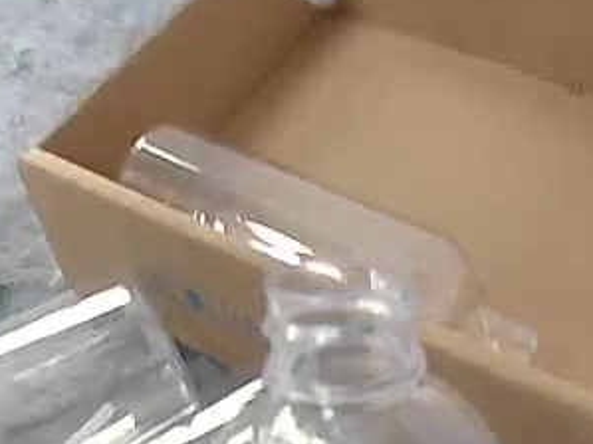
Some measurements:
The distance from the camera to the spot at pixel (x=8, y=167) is 30.5 cm.
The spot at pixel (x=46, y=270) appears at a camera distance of 27.6 cm.
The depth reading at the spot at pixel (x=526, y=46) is 30.6 cm.
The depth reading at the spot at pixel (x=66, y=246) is 25.4 cm.
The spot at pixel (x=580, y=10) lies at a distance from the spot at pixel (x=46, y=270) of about 18.3 cm.
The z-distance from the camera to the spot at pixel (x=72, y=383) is 24.6 cm.
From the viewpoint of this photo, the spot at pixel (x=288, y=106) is 31.4 cm away.
